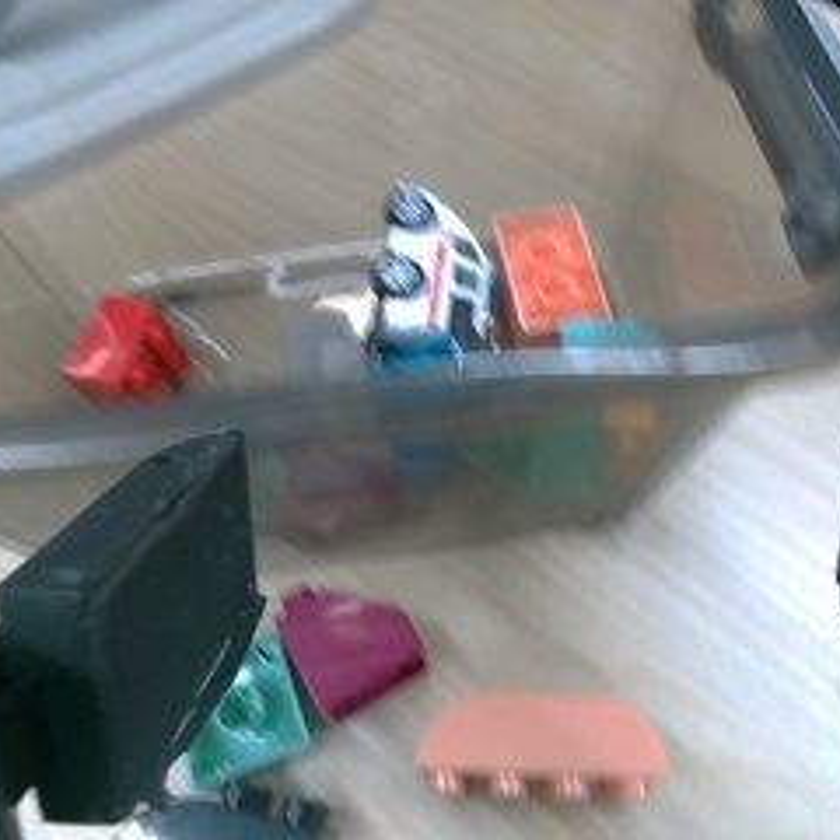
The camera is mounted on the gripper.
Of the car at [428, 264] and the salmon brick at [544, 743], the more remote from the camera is the car.
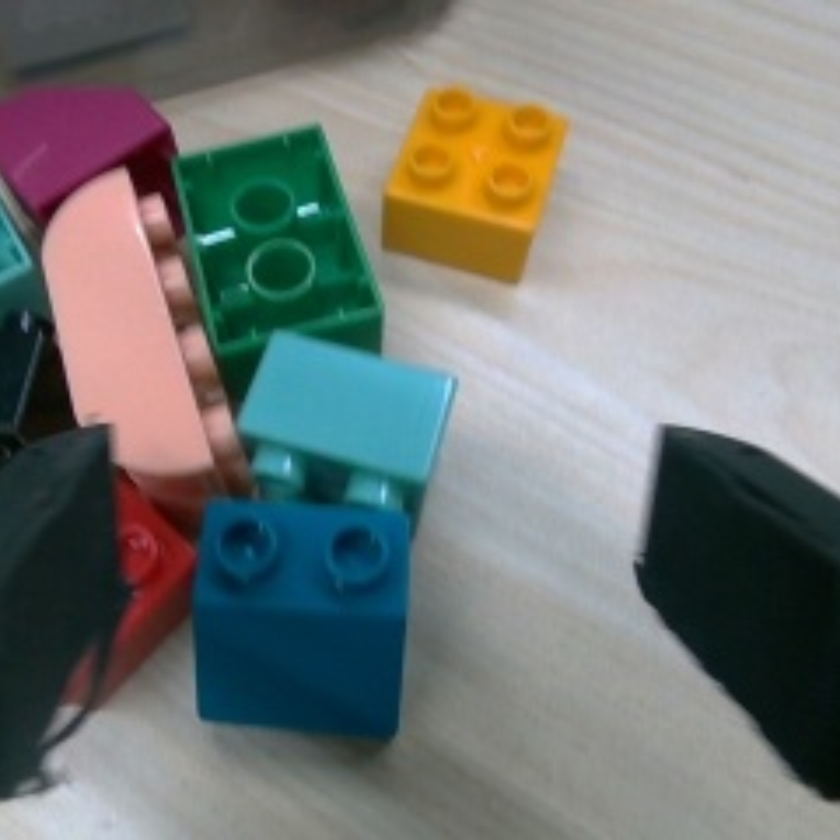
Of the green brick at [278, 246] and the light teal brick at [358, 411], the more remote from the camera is the green brick.
